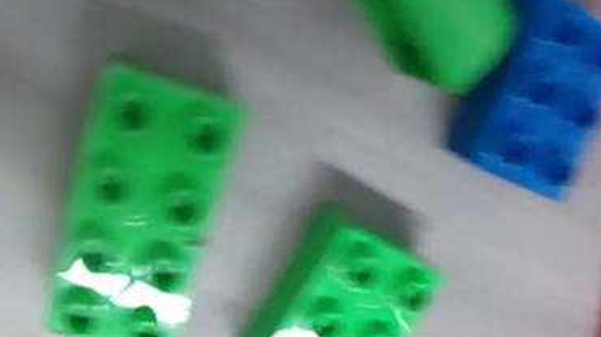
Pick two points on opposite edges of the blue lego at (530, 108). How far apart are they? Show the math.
Actual size ~ 4.8 cm
Endpoints: (499, 176), (578, 4)
Apparent size = sqrt((578 - 499)**2 + (176 - 4)**2) = 189 px
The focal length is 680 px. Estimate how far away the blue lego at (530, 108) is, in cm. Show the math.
Depth = focal length * actual size / apparent size = 680 * 4.8 / 189 = 17.3 cm
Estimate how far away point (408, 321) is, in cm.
16.7
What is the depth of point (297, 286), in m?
0.162
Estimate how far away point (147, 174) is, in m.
0.138
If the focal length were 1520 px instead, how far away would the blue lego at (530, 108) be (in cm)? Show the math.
Depth = focal length * actual size / apparent size = 1520 * 4.8 / 189 = 38.6 cm
